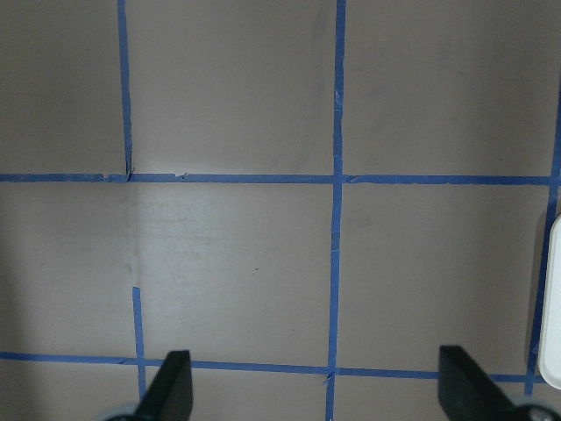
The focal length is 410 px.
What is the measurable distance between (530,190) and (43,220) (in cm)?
57.5

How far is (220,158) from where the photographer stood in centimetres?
47.4

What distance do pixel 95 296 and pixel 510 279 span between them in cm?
50.4

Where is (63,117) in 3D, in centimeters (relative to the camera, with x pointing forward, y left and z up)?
(48.0, 25.8, 10.9)

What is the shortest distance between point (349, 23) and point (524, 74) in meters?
0.194

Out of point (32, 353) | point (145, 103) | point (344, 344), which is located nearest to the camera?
point (145, 103)

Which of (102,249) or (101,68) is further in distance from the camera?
(102,249)

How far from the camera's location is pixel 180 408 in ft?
0.426

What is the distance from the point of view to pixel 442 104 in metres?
0.444

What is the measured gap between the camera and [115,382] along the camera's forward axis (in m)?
0.536

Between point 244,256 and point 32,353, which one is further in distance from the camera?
point 32,353

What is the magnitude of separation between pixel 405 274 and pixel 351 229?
83 millimetres

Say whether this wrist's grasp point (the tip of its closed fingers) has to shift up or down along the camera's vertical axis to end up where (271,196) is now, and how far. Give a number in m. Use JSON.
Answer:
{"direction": "up", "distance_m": 0.075}

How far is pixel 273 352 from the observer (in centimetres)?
51.0

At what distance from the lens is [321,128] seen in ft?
1.505

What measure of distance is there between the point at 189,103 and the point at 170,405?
396mm

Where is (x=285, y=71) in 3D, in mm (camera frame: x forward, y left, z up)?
(452, -3, 154)

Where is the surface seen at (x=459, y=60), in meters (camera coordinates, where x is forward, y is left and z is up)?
(0.435, -0.190, 0.160)

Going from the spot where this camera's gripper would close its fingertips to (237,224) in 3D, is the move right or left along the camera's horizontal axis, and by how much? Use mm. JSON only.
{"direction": "left", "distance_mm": 66}

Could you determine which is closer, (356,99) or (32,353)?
(356,99)

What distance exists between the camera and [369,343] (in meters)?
0.498

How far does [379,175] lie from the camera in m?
0.463

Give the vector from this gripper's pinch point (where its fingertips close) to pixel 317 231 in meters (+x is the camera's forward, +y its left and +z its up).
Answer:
(0.319, -0.030, 0.033)

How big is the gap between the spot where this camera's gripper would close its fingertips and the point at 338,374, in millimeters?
382

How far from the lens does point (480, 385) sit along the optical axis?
0.382 ft

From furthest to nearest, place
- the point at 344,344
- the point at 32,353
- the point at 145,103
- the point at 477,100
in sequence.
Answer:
the point at 32,353
the point at 344,344
the point at 145,103
the point at 477,100

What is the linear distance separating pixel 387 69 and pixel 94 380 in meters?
0.532
